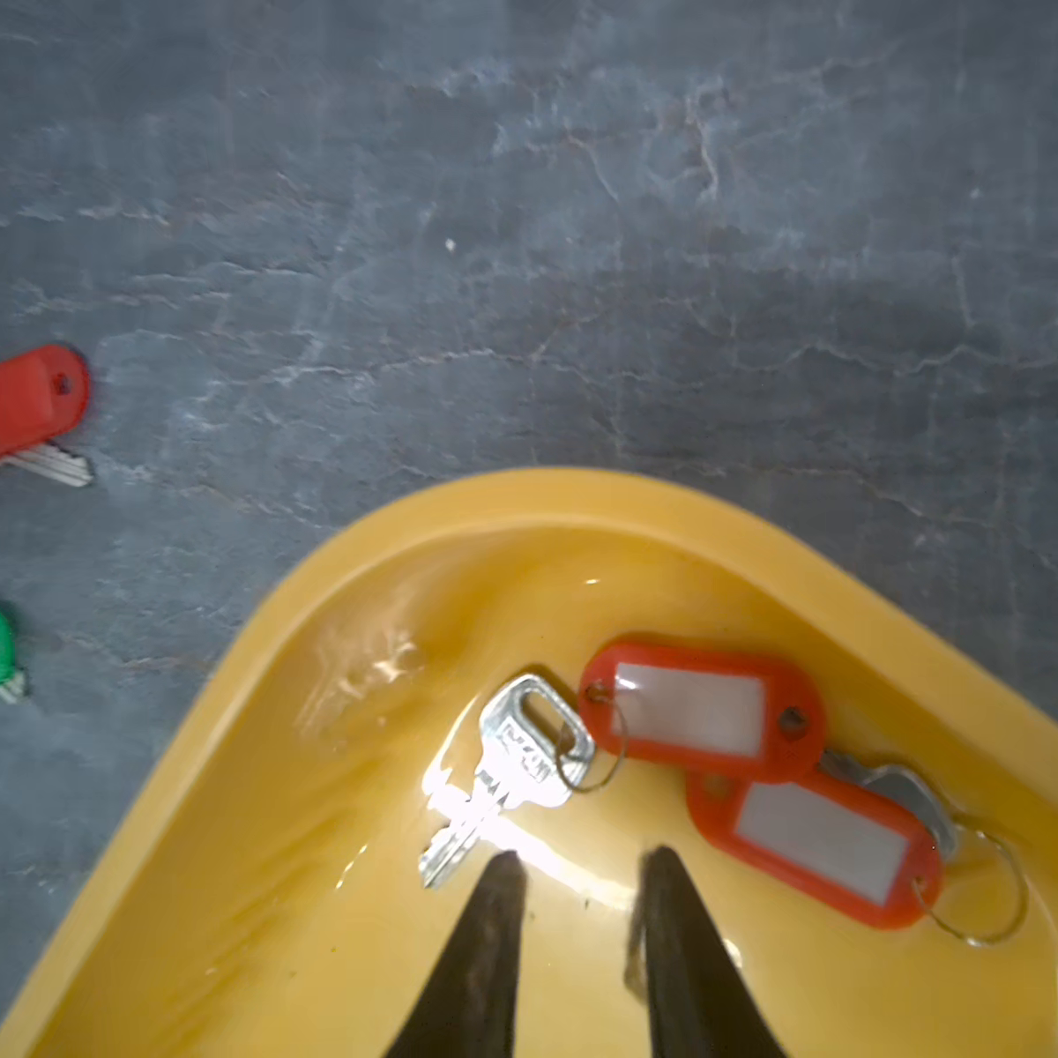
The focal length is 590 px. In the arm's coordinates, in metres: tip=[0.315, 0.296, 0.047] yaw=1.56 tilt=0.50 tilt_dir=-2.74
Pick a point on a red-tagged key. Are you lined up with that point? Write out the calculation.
Red-tagged key: pixel (720, 714)
Going straight down, the gripper lands at: (617, 780)
Error right in the picture ≈ 0.021 m
Error up in the picture ≈ 0.016 m
Picture right, in the arm's axes = (cos(yaw), sin(yaw)) = (cos(1.56), sin(1.56)) = (0.011, 1.000)
Picture up, in the arm's axes = (-sin(yaw), cos(yaw)) = (-1.000, 0.011)
Move = error right * picture right + error up * picture up = 0.021 * (0.011, 1.000) + 0.016 * (-1.000, 0.011) = (-0.016, 0.021) m
Target = tip + move = (0.315, 0.296) + (-0.016, 0.021) = (0.299, 0.317) m
Distance to move = sqrt((-0.016)^2 + 0.021^2) = 0.026 m
Lined up (within 0.02 m)? 0.026 >= 0.02, so no
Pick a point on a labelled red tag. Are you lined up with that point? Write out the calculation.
Labelled red tag: pixel (832, 839)
Going straight down, the gripper lands at: (617, 780)
Error right in the picture ≈ 0.042 m
Error up in the picture ≈ -0.006 m
Picture right, in the arm's axes = (cos(yaw), sin(yaw)) = (cos(1.56), sin(1.56)) = (0.011, 1.000)
Picture up, in the arm's axes = (-sin(yaw), cos(yaw)) = (-1.000, 0.011)
Move = error right * picture right + error up * picture up = 0.042 * (0.011, 1.000) + (-0.006) * (-1.000, 0.011) = (0.006, 0.042) m
Target = tip + move = (0.315, 0.296) + (0.006, 0.042) = (0.321, 0.338) m
Distance to move = sqrt(0.006^2 + 0.042^2) = 0.042 m
Lined up (within 0.02 m)? 0.042 >= 0.02, so no
